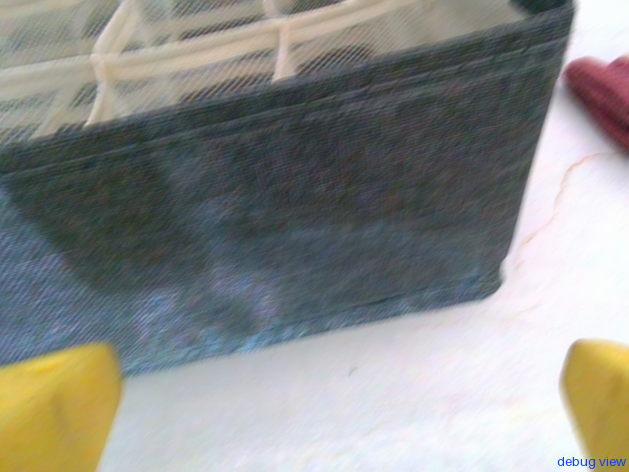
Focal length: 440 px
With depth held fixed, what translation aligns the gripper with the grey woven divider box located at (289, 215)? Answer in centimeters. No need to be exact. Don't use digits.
Left one centimetre, then up two centimetres
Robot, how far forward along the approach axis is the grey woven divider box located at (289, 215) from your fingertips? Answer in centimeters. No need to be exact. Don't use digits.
Three centimetres
